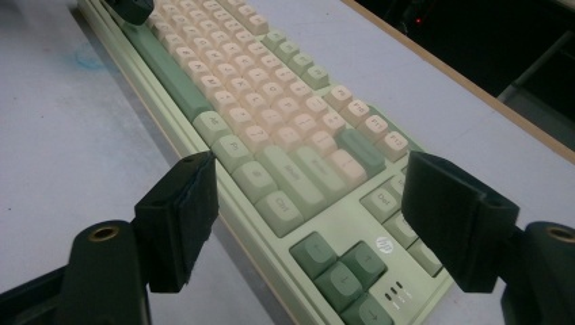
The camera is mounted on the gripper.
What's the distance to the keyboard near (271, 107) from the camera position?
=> about 21.5 cm
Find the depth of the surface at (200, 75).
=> about 21.2 cm
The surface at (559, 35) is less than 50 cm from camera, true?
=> no
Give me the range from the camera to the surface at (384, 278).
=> about 15.2 cm
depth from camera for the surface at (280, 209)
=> about 15.6 cm
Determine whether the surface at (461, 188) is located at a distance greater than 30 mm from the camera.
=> yes
